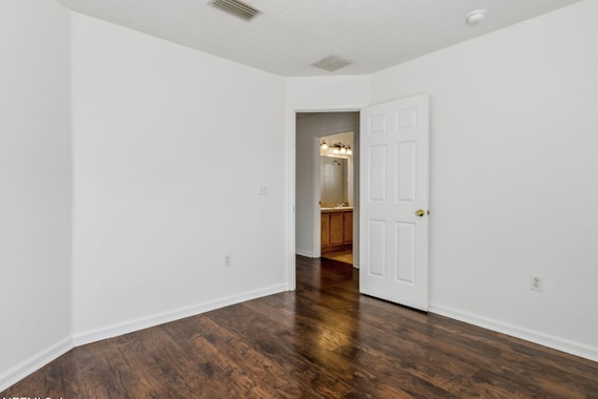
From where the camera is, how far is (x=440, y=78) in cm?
296

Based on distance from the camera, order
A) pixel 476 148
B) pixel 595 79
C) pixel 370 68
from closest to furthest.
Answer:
pixel 595 79, pixel 476 148, pixel 370 68

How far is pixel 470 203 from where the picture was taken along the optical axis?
2.78 m

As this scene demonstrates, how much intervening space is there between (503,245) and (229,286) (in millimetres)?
2566

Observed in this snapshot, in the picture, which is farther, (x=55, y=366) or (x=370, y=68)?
(x=370, y=68)

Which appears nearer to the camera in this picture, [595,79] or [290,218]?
[595,79]

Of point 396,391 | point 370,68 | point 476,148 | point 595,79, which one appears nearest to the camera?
point 396,391

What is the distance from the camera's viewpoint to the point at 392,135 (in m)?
3.22

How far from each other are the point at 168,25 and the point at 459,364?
334 centimetres

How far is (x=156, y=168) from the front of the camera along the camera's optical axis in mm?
2678

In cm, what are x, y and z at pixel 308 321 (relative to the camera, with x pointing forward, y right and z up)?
(275, 8, -110)

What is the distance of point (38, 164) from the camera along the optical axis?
2.02m

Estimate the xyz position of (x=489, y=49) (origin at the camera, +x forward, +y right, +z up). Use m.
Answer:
(2.63, 1.63, 1.28)

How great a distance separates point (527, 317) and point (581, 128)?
1483 millimetres

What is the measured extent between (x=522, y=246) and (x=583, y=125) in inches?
38.4

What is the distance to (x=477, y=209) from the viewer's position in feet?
8.97

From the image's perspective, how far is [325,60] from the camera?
10.3 ft

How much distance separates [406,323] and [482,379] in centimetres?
84

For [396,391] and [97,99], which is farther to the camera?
[97,99]

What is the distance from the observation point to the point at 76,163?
231 cm

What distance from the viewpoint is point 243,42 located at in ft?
9.10

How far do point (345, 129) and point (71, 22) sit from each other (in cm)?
353

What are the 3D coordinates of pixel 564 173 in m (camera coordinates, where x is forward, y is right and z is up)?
(2.28, 1.97, 0.19)
